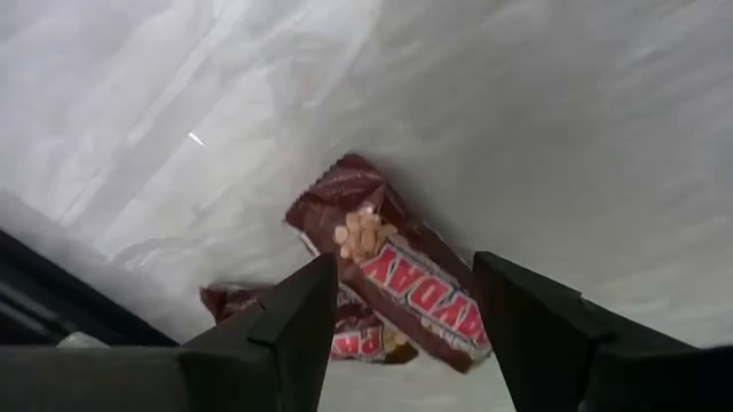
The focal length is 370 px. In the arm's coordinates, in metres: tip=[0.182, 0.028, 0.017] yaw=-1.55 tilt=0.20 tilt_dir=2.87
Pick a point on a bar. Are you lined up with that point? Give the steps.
Bar: at (395, 275)
Where the gripper would land: (403, 264)
Offset right in the image ≈ -0.002 m
Offset up in the image ≈ -0.004 m
Image right, in the arm's axes = (cos(yaw), sin(yaw)) = (cos(-1.55), sin(-1.55)) = (0.021, -1.000)
Image up, in the arm's axes = (-sin(yaw), cos(yaw)) = (1.000, 0.021)
Move = offset right * image right + offset up * image up = -0.002 * (0.021, -1.000) + (-0.004) * (1.000, 0.021) = (-0.004, 0.002) m
Goal = tip + move = (0.182, 0.028) + (-0.004, 0.002) = (0.178, 0.030) m
Distance to move = sqrt((-0.004)^2 + 0.002^2) = 0.004 m
Lined up (within 0.02 m)? 0.004 < 0.02, so yes
